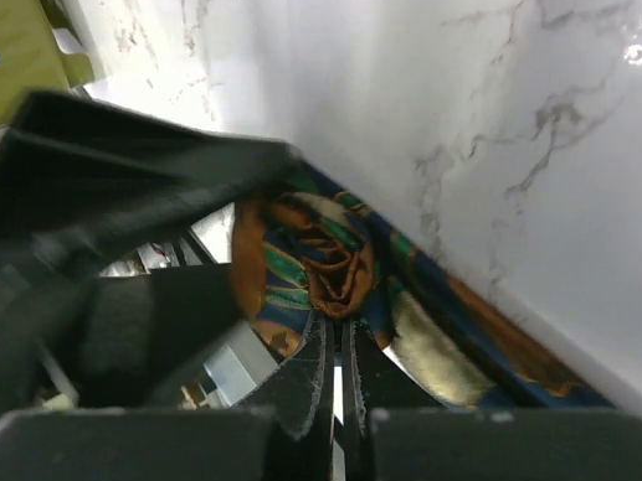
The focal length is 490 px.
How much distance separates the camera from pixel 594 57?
7.0 cm

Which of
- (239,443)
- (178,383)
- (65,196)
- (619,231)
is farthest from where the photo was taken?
(178,383)

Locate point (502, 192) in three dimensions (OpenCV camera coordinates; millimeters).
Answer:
(37, -10, 98)

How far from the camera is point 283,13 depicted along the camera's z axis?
0.451ft

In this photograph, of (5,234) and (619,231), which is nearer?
(619,231)

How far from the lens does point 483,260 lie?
0.113m

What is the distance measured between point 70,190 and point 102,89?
14.52 inches

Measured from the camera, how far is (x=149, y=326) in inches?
7.04

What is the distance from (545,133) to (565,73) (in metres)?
0.011

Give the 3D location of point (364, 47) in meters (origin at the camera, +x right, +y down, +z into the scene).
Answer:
(0.010, -0.045, 0.115)

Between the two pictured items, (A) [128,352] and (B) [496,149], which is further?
(A) [128,352]

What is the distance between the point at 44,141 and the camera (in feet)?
0.430

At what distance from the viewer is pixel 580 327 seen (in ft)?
0.316

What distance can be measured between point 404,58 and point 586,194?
0.158ft

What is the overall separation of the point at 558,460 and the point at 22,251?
11.9 centimetres

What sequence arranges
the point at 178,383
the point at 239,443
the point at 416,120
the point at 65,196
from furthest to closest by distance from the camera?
the point at 178,383
the point at 65,196
the point at 416,120
the point at 239,443

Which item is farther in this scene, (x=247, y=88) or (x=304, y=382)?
(x=247, y=88)

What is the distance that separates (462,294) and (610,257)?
43 mm

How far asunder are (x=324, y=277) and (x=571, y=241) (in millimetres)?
69

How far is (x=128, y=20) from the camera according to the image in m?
0.275

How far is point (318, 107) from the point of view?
0.145 meters

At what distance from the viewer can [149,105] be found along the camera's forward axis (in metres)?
0.330

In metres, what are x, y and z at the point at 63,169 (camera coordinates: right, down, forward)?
(-0.069, -0.019, 0.135)
